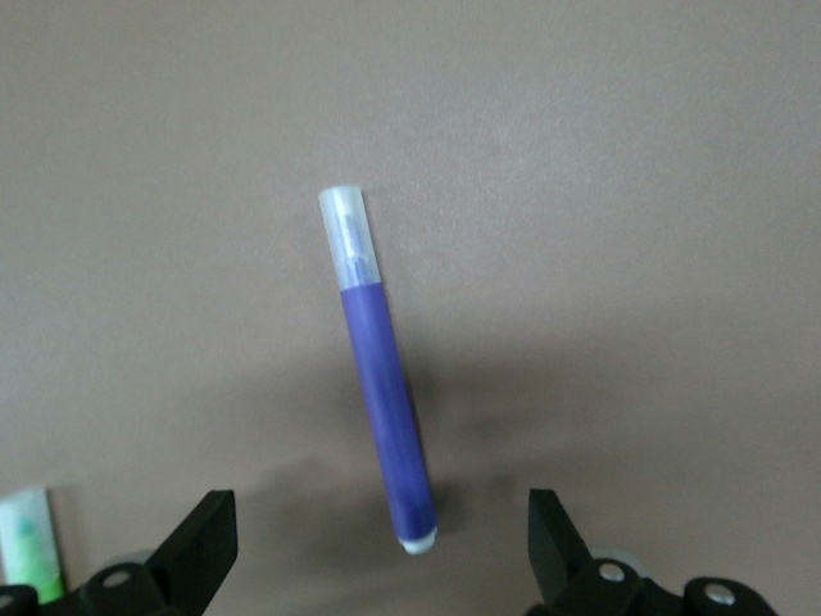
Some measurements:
Input: Where in the image do you see the bright green pen, and how far from the camera (in cm)? Write "not visible" for anything that's not in the picture.
Output: (28, 540), 18.7 cm
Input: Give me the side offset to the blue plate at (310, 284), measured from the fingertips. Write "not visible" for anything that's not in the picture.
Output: not visible
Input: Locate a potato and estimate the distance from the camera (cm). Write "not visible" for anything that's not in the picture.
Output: not visible
